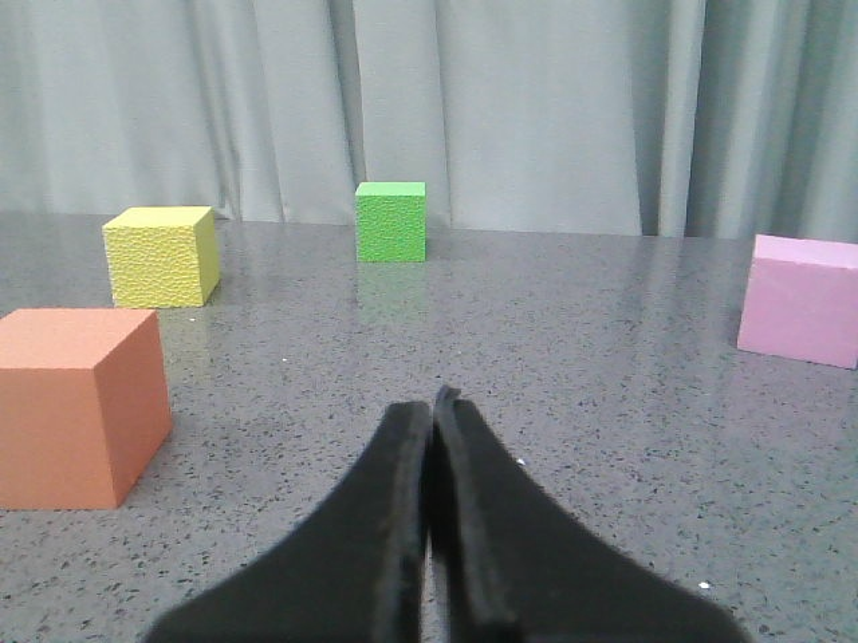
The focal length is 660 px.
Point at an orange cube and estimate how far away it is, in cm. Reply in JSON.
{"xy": [85, 405], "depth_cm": 24.4}
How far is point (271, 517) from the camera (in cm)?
25.5
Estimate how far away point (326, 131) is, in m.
0.679
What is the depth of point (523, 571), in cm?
6.6
